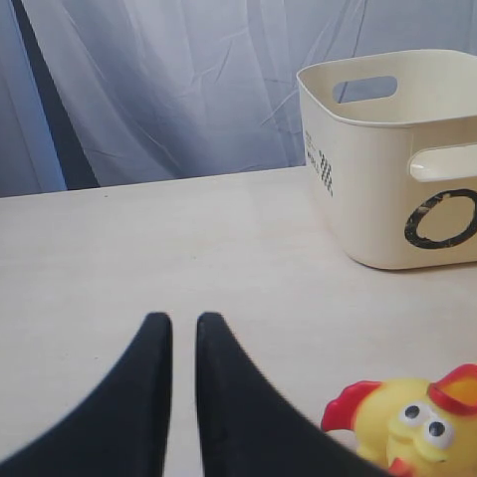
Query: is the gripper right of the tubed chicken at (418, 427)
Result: No.
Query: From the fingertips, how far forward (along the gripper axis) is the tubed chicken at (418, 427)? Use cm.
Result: 8.3cm ahead.
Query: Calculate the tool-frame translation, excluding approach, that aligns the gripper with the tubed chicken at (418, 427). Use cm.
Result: Go 11.1cm right and 10.3cm down.
